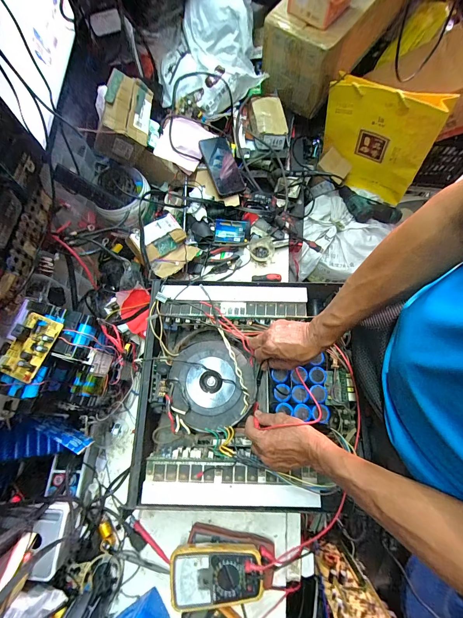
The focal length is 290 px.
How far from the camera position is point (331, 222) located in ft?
3.037

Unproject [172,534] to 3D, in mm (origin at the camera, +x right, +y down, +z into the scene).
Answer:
(-123, 468, 592)

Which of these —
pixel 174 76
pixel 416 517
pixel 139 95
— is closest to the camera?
pixel 416 517

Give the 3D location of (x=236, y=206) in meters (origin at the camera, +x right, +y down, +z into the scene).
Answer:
(0.014, -0.265, 0.735)

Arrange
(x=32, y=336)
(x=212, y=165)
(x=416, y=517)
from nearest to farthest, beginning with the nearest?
(x=416, y=517)
(x=32, y=336)
(x=212, y=165)

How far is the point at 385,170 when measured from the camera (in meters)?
0.881

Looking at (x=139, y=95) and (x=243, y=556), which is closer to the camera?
(x=243, y=556)

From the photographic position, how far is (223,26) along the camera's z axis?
2.303ft

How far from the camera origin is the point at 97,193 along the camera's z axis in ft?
2.170

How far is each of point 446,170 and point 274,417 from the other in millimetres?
1302

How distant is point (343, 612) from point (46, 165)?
1.214 meters

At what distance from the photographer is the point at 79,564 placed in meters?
0.560

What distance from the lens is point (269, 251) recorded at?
75.8 centimetres

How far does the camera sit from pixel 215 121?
0.776 meters

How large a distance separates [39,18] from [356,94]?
0.736m

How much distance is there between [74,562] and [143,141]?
0.881 metres

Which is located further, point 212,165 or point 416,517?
point 212,165

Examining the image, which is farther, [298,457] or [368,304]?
[298,457]

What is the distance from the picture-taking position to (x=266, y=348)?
509mm

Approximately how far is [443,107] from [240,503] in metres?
0.936

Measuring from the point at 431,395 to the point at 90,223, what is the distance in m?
0.725

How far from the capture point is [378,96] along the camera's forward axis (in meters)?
0.710

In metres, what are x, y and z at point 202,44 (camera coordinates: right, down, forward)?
(-0.073, -0.664, 0.716)
